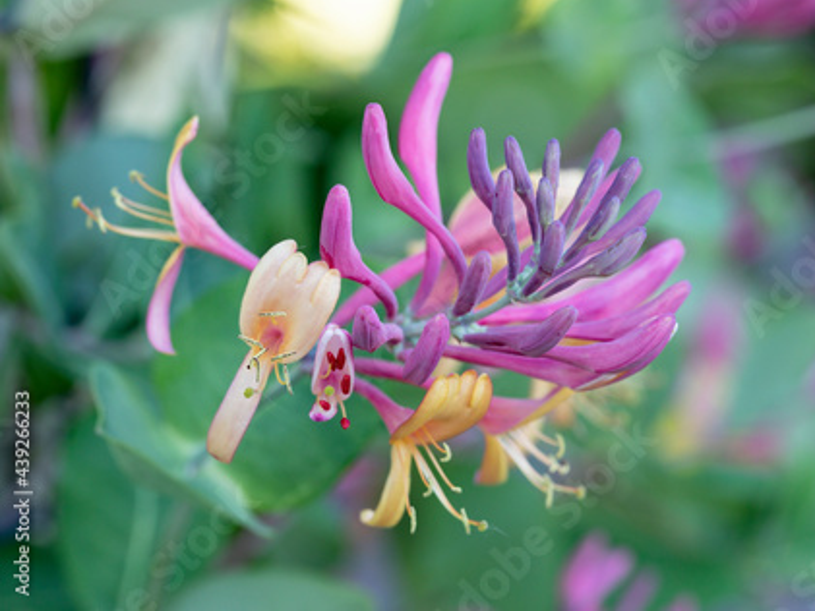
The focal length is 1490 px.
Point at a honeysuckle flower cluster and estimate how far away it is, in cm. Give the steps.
Position in the image: (461, 304)
Endpoints: (148, 321), (688, 287)
Size in pixels = sqrt((688 - 148)**2 + (321 - 287)**2) = 541 px
Physical size ~ 5.6 cm
Depth = focal length * physical size / size in pixels = 1490 * 5.6 / 541 = 15.4 cm
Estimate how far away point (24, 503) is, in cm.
21.2
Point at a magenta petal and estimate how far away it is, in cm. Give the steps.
Position in the image: (606, 290)
Endpoints: (482, 323), (684, 252)
Size in pixels = sqrt((684 - 482)**2 + (323 - 252)**2) = 214 px
Physical size ~ 2.3 cm
Depth = focal length * physical size / size in pixels = 1490 * 2.3 / 214 = 16.0 cm
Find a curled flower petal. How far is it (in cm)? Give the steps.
Position in the image: (401, 186)
Endpoints: (364, 115), (461, 277)
Size in pixels = sqrt((461 - 364)**2 + (277 - 115)**2) = 189 px
Physical size ~ 1.9 cm
Depth = focal length * physical size / size in pixels = 1490 * 1.9 / 189 = 15.0 cm
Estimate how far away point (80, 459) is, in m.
0.200
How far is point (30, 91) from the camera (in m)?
0.231
